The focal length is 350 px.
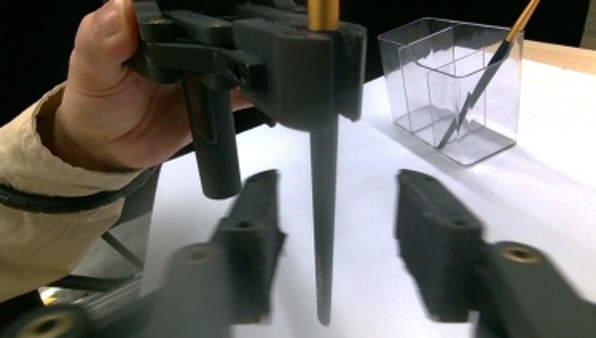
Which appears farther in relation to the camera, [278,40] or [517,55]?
[517,55]

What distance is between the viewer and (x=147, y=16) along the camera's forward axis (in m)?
0.125

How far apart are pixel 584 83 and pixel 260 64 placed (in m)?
0.397

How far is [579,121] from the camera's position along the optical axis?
11.84 inches

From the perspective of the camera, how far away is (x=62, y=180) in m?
0.209

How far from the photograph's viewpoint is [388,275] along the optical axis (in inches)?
9.26

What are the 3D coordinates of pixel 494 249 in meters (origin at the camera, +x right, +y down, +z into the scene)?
(0.041, 0.017, 0.071)

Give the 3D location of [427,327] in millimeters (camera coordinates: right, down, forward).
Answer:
(76, 93, 197)

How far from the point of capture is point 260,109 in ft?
0.339

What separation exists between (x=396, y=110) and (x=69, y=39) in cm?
87.8

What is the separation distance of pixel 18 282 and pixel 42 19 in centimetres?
83.9

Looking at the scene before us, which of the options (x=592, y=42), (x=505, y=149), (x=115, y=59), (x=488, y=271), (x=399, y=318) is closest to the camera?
(x=488, y=271)

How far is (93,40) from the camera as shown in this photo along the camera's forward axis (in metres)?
0.136

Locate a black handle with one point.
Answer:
(324, 225)

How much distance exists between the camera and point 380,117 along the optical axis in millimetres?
420

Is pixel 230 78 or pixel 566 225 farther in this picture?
pixel 566 225

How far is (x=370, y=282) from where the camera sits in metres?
0.235

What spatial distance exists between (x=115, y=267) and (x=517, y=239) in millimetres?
1561
